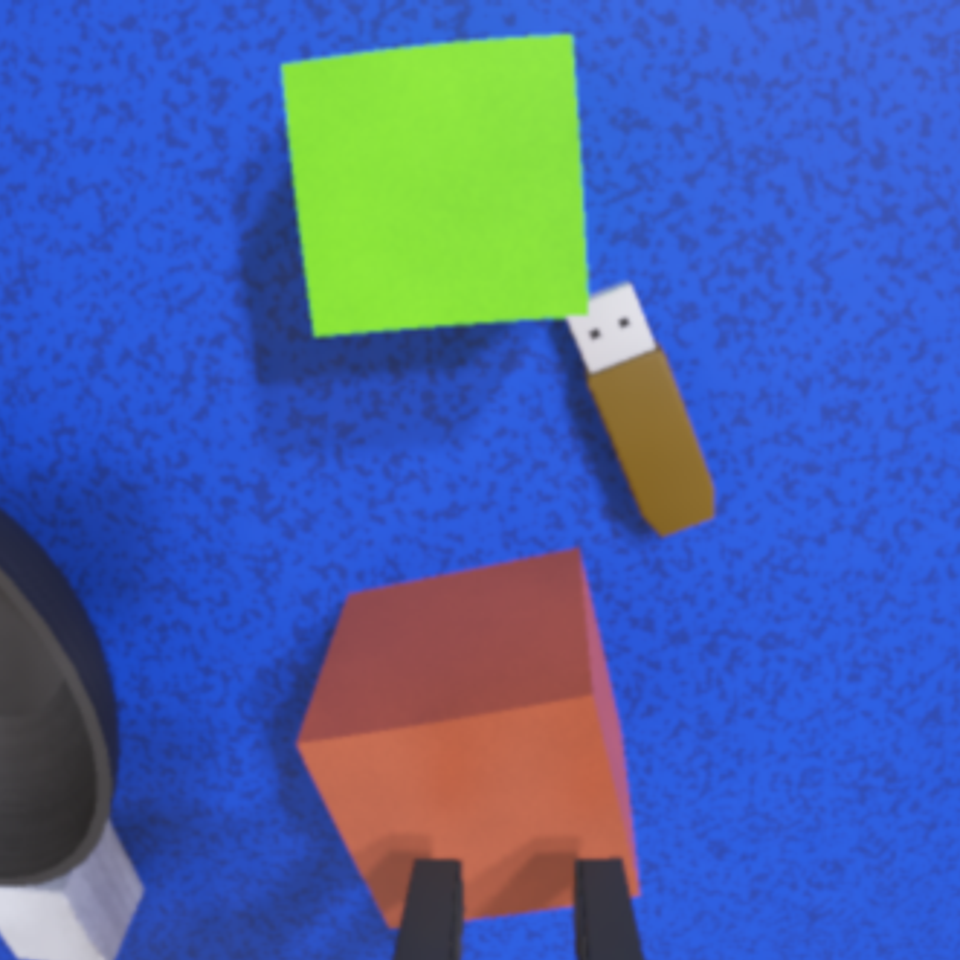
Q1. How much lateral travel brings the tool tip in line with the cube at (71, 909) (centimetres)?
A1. Left: 10.8cm.

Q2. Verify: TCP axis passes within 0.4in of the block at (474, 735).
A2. Nope.

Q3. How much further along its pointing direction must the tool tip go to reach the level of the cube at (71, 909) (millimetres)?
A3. 32mm.

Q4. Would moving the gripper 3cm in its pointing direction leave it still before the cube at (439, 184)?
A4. Nope.

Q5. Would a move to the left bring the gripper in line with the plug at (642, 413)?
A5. Nope.

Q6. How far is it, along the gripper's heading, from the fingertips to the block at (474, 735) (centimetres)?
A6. 1.1cm.

